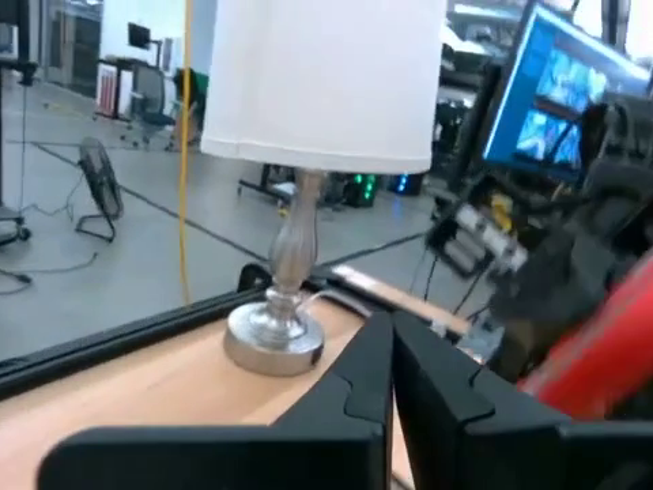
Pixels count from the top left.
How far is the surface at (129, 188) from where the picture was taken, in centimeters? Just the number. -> 381.7
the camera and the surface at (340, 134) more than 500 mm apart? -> Nope
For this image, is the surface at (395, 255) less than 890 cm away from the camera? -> Yep
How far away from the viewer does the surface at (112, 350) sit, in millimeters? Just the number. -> 493
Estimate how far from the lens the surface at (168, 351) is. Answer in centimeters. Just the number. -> 52.4
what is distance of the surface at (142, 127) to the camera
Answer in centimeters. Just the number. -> 524.8
